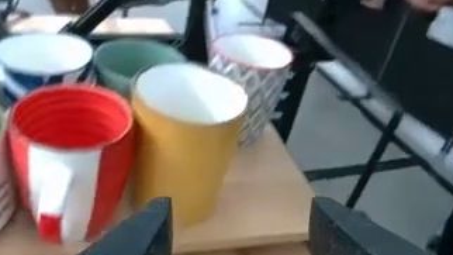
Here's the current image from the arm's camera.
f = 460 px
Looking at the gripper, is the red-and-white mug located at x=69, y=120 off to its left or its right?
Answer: left
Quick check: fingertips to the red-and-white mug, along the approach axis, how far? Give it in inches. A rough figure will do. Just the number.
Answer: 10
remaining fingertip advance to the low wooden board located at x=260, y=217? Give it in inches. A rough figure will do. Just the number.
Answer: 11
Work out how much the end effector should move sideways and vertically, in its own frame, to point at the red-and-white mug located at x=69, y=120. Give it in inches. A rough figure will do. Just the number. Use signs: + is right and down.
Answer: [-5, 2]
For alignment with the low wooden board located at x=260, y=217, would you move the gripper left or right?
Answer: right
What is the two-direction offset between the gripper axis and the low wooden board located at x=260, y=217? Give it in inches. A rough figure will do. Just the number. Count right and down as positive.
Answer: [2, 6]
